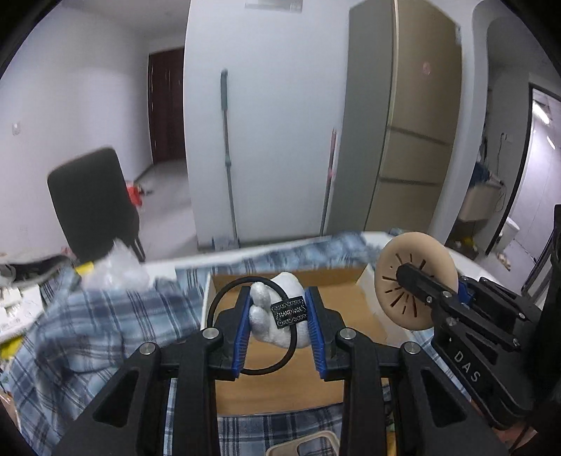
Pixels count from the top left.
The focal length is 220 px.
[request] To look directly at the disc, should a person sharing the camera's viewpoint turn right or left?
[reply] right
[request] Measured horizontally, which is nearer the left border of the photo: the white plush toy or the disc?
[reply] the white plush toy
